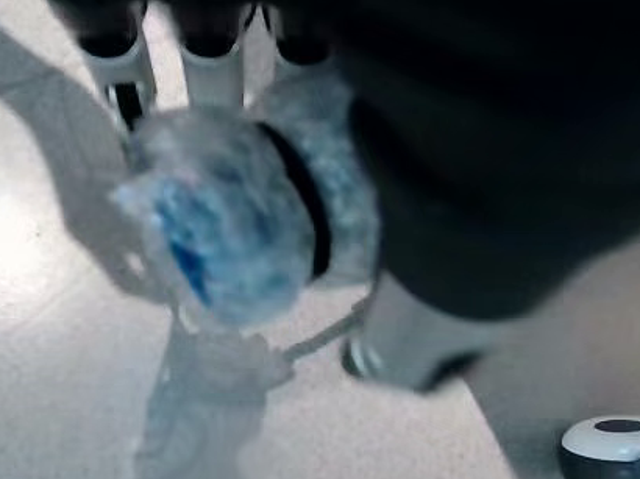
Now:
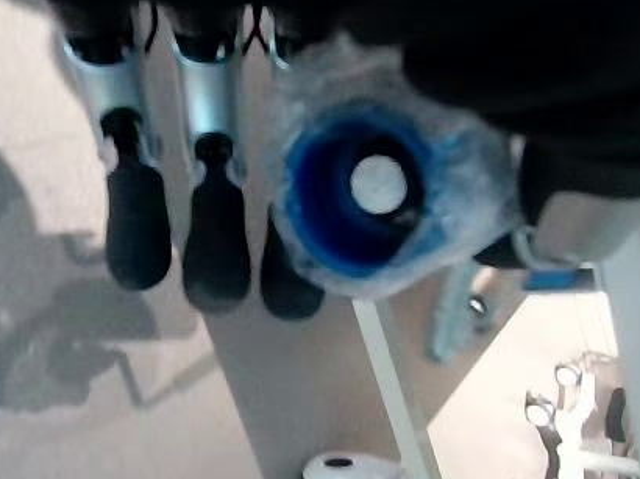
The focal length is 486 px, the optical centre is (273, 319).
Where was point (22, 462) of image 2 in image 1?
[178, 408]
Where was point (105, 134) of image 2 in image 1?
moved
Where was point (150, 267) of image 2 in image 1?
moved
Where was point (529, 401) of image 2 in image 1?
out of view
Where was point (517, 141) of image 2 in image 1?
on the gripper
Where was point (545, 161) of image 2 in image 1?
on the gripper
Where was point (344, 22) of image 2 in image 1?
on the gripper
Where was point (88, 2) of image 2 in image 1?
on the gripper
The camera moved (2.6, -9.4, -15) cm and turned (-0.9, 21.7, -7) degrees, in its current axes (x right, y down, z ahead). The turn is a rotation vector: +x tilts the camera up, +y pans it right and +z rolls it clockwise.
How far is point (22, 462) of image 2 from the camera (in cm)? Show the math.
In image 1: (178, 408)
Lens distortion: small
Without the rotation = (178, 408) rotated by (0.9, -21.7, 7) degrees = (-51, 388)
Shift in y = 388 - 462 = -74 px
Pixels from centre = 388 - 319 = 69 px
Depth = (focal length * move down - pixels from centre * move ahead) / shift = (486 * (-9.4) - 69 * (-15)) / (-74) = (-4568.4 - (-1035)) / (-74) = -3533.4 / (-74) = 47.7 cm
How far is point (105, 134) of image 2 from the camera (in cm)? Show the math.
In image 1: it moved, so can't triangulate
Depth ~ 12.6 cm
